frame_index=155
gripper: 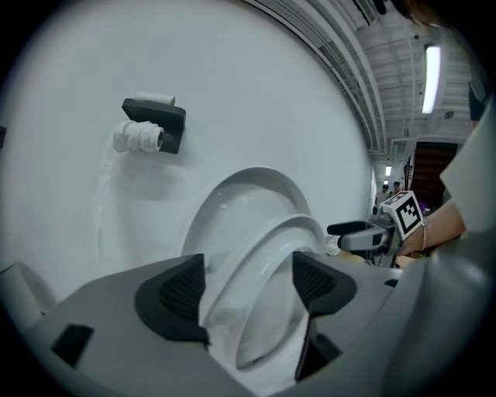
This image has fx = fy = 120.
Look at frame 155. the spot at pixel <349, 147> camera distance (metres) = 1.017
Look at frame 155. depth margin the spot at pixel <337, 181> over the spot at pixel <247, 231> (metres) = 0.623
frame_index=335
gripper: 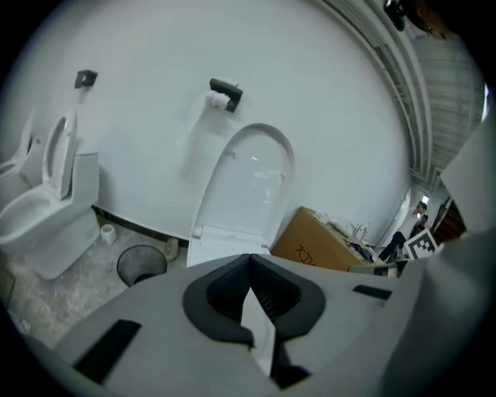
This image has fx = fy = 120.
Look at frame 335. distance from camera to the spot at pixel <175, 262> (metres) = 0.695
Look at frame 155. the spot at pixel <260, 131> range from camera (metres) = 0.436
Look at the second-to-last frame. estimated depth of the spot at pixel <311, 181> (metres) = 0.633
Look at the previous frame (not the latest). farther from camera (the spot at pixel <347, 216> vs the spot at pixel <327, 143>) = spot at pixel <347, 216>
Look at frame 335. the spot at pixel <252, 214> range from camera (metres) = 0.539
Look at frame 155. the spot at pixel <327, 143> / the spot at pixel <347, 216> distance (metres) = 0.873
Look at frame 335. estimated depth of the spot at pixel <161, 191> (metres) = 0.639
